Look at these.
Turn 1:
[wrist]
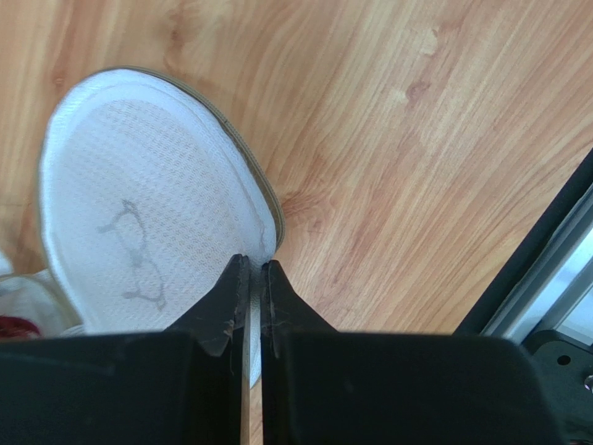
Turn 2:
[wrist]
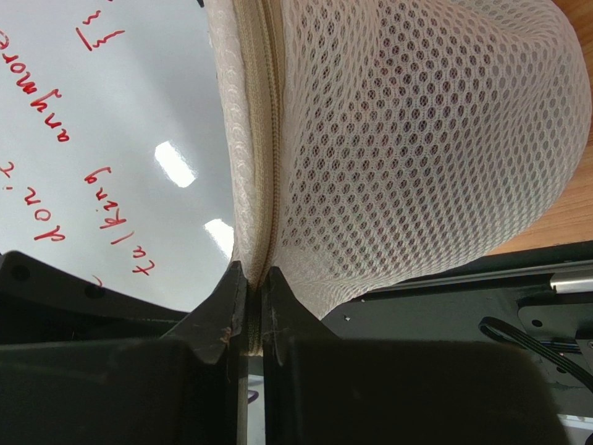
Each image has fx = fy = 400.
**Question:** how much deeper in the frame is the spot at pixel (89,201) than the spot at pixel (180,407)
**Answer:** roughly 11.9 in

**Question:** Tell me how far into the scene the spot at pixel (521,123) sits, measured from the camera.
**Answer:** roughly 6.6 in

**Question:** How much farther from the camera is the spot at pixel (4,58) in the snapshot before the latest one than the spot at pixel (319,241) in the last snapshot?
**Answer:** 2.0 in

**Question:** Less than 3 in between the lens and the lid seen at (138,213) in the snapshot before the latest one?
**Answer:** nope

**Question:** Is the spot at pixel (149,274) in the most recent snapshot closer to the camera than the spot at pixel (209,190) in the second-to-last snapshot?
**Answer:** nope

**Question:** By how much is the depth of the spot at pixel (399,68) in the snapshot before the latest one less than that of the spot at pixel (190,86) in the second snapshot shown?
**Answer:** 4.5 in

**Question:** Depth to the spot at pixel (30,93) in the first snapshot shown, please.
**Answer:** roughly 8.1 in

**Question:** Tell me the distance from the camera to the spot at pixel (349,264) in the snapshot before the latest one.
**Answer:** roughly 8.8 in

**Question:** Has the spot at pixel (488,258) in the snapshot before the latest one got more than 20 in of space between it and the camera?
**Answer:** nope

